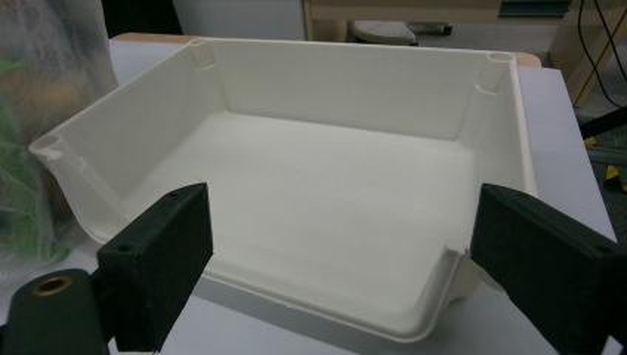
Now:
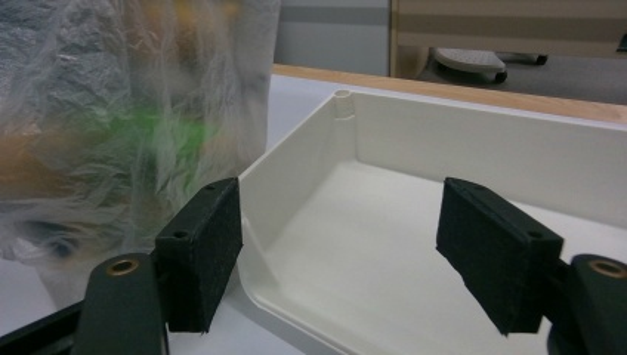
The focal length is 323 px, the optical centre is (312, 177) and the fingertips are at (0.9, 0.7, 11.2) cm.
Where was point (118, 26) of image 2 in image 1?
out of view
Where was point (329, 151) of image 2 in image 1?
[193, 102]
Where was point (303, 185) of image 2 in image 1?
[166, 135]
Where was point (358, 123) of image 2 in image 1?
[222, 72]
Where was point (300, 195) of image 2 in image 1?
[164, 145]
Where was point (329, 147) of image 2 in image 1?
[193, 98]
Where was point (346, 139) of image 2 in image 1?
[212, 90]
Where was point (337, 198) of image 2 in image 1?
[208, 147]
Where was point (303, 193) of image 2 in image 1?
[167, 143]
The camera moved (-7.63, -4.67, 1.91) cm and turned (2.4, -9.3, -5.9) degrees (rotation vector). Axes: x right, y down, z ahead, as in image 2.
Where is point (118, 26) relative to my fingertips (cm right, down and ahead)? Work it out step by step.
In image 1: out of view, so can't triangulate
Depth ≈ 15.8 cm
Right of the camera ≈ -9.6 cm
Down from the camera ≈ -7.5 cm
Offset = (right, down, depth) - fingertips = (-9.6, -7.5, 15.8) - (0.9, 0.7, 11.2) = (-10.5, -8.2, 4.6) cm
Is that point where the fingertips would close? no
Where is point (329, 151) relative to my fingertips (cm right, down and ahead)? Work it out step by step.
In image 1: (193, 102)
Lens distortion: small
Without the rotation = (193, 102) rotated by (-2.4, 9.3, 5.9) degrees = (257, 110)
Disparity in x = 257 - 329 = -72 px
Pixels from centre = 257 - 312 = -55 px
Depth = (focal length × move right - pixels from centre × move ahead) / disparity = (323 × (-7.63) - (-55) × 1.91) / (-72) = (-2464.49 - (-105.05)) / (-72) = -2359.44 / (-72) = 32.8 cm
Right of the camera = (x - centre x) × depth / focal length = (329 - 312) × 32.8 / 323 = 1.7 cm
Down from the camera = (y - centre y) × depth / focal length = (151 - 177) × 32.8 / 323 = -2.6 cm
Offset = (right, down, depth) - fingertips = (1.7, -2.6, 32.8) - (0.9, 0.7, 11.2) = (0.8, -3.3, 21.6) cm
Is that point where the fingertips would close? no
